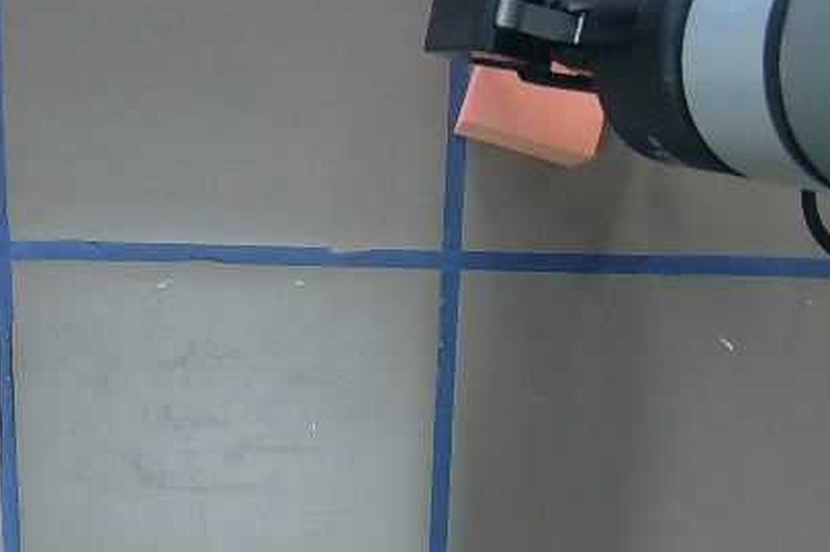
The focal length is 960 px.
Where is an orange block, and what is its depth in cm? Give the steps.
Location: (550, 123)
Endpoints: (464, 96), (599, 136)
Apparent span = √((599 - 464)² + (136 - 96)²) = 141 px
Real span ≈ 6.3 cm
Distance from the camera = focal length × real span / apparent span = 960 × 6.3 / 141 = 42.9 cm
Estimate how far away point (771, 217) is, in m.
0.493
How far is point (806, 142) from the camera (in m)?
0.219
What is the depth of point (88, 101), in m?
0.492
